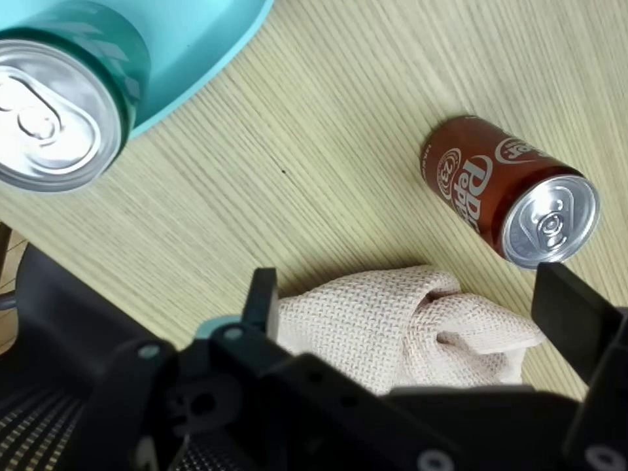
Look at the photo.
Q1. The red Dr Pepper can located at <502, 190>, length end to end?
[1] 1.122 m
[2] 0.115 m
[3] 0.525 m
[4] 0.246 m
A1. [2] 0.115 m

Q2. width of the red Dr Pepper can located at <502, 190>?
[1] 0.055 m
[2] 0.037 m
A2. [1] 0.055 m

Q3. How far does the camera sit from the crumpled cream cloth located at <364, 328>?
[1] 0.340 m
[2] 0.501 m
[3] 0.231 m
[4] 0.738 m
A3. [1] 0.340 m

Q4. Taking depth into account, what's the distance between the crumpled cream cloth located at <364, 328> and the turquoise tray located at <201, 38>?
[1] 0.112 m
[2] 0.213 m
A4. [2] 0.213 m

